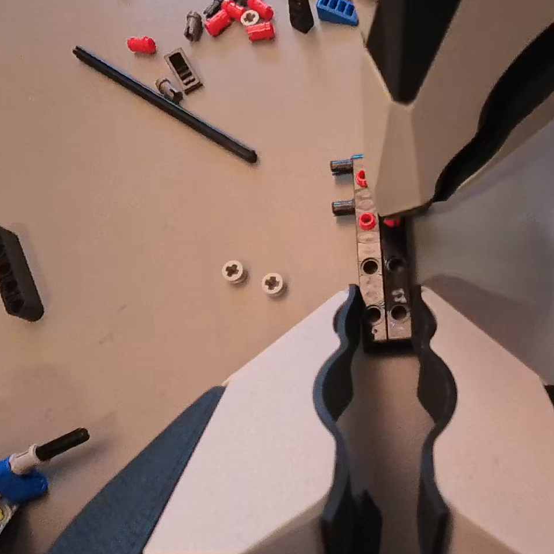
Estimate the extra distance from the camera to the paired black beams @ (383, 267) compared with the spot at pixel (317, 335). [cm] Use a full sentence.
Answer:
Relative to the camera, the paired black beams @ (383, 267) are deeper than the spot at pixel (317, 335) by 4.0 cm.
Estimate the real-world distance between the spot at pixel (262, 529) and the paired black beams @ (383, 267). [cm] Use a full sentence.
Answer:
As the crow flies, the spot at pixel (262, 529) to the paired black beams @ (383, 267) is 10.0 cm.
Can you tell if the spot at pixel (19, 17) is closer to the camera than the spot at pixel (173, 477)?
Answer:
No.
